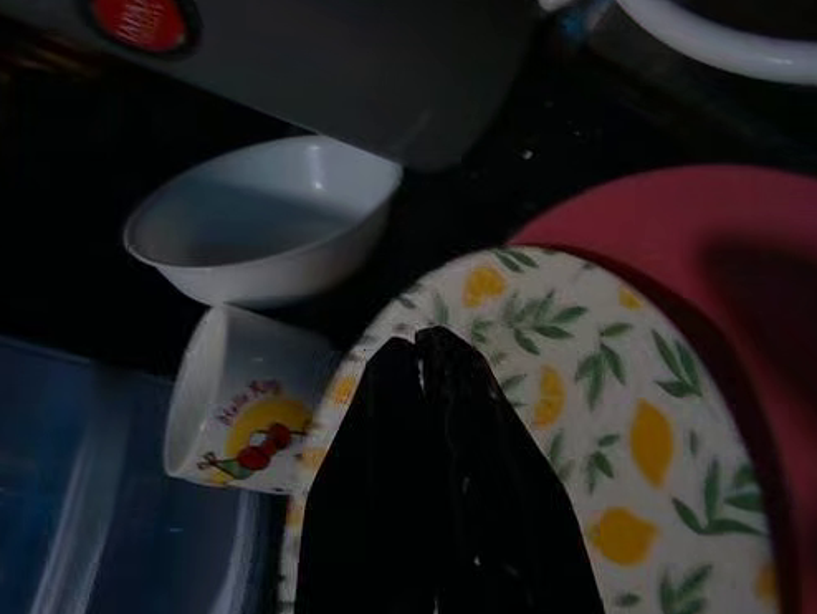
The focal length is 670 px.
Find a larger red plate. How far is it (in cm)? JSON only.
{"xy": [796, 305], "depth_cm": 14.0}
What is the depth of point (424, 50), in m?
0.286
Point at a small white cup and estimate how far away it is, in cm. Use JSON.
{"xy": [242, 411], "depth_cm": 29.5}
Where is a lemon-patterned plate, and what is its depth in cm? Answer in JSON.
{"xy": [614, 439], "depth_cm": 17.2}
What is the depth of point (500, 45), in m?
0.299
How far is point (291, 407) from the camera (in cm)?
30.6
